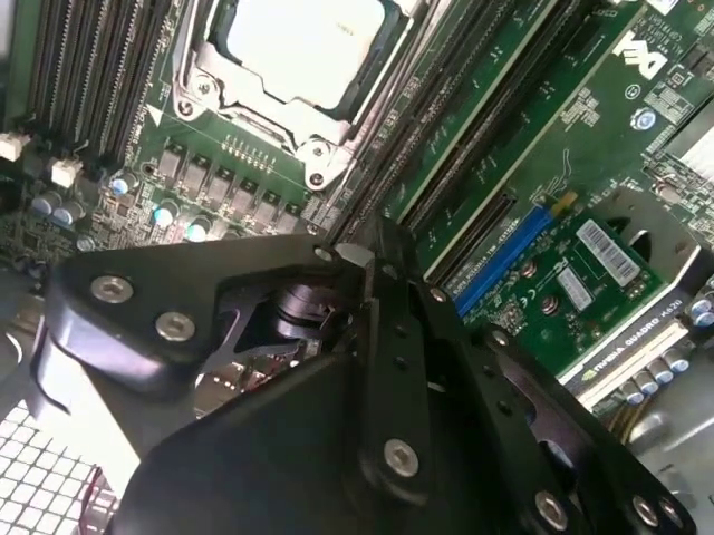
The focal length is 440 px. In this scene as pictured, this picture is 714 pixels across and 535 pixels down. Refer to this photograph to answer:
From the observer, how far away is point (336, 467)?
2.64 inches

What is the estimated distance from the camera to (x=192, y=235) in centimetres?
19.0

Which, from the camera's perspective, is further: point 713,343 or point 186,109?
point 713,343

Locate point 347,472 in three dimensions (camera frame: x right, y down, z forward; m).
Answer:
(-0.001, 0.031, 0.065)

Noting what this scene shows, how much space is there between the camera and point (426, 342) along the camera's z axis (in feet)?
0.367

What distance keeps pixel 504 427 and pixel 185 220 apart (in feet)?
0.519

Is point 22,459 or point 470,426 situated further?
point 22,459

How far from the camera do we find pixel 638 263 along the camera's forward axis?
0.419ft

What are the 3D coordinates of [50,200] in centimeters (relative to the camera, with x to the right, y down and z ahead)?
(-12.8, -2.7, 18.4)

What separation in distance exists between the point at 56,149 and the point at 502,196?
17.4cm

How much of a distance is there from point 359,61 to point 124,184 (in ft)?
0.342

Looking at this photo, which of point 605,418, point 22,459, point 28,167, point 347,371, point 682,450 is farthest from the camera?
point 22,459

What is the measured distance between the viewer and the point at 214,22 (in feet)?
0.482

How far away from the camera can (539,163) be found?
17.2cm

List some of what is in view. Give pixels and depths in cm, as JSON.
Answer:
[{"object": "graphics card", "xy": [581, 279], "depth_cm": 14.5}]

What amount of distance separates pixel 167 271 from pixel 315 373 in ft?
0.114

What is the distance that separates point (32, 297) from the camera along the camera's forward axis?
0.620 ft

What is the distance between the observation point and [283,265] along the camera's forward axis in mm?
105
